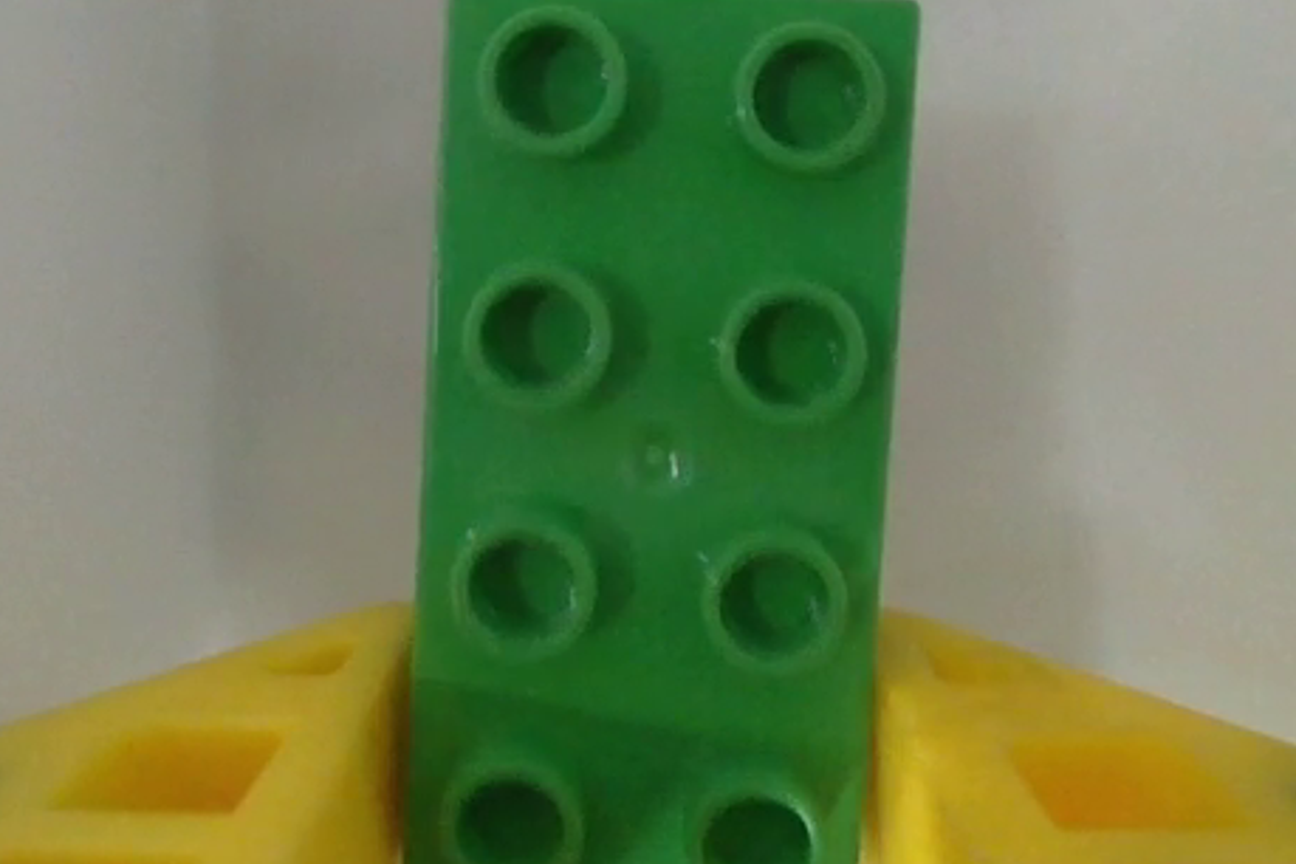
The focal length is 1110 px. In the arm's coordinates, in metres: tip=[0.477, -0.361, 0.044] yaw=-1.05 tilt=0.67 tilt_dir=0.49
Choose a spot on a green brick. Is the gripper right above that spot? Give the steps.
Green brick: at (659, 413)
Where the gripper would land: (637, 664)
Error right in the image: about 0.001 m
Error up in the image: about 0.020 m
Image right, in the arm's axes = (cos(yaw), sin(yaw)) = (cos(-1.05), sin(-1.05)) = (0.498, -0.867)
Image up, in the arm's axes = (-sin(yaw), cos(yaw)) = (0.867, 0.498)
Move = error right * image right + error up * image up = 0.001 * (0.498, -0.867) + 0.020 * (0.867, 0.498) = (0.018, 0.009) m
Target = tip + move = (0.477, -0.361) + (0.018, 0.009) = (0.495, -0.352) m
Distance to move = sqrt(0.018^2 + 0.009^2) = 0.02012 m
Lined up (within 0.02 m)? 0.02012 >= 0.02, so no
